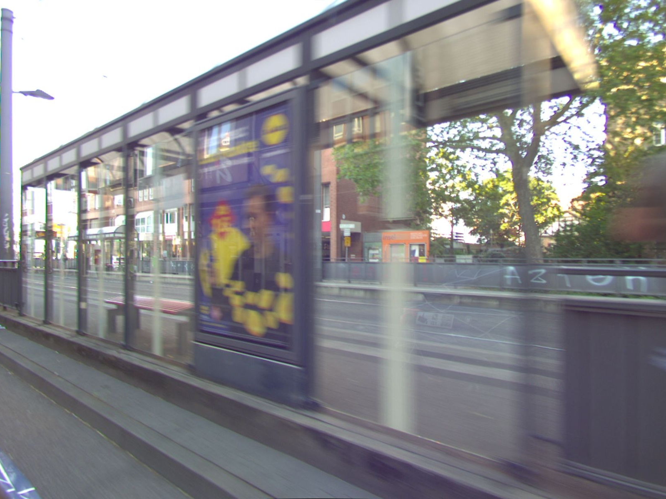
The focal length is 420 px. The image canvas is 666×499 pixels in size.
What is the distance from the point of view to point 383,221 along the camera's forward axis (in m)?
2.43

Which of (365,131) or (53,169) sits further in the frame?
(53,169)

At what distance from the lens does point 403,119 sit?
2349mm

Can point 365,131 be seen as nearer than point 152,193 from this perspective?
Yes

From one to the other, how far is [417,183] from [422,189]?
0.15 feet

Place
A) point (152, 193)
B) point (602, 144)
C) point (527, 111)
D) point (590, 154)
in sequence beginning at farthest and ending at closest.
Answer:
point (590, 154)
point (602, 144)
point (152, 193)
point (527, 111)

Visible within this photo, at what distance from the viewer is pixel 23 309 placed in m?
7.10

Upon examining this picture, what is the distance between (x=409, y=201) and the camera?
2315 mm

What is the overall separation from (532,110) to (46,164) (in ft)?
21.6

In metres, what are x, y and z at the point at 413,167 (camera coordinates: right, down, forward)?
(0.45, -0.44, 2.31)

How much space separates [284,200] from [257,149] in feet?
1.59

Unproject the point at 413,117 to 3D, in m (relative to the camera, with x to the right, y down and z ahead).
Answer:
(0.44, -0.71, 2.31)

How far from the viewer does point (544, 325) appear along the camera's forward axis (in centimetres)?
797

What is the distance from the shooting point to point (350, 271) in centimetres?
246

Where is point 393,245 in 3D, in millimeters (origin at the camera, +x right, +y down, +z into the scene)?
(350, -25, 2399)

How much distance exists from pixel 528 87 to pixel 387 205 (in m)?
0.88

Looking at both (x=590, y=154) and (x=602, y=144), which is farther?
(x=590, y=154)

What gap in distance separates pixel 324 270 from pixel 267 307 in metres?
8.01

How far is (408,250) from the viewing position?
91.6 inches

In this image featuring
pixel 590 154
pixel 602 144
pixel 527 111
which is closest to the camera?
pixel 527 111

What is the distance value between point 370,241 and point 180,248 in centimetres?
4126

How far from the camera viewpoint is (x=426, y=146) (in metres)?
2.32

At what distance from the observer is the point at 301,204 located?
275 centimetres
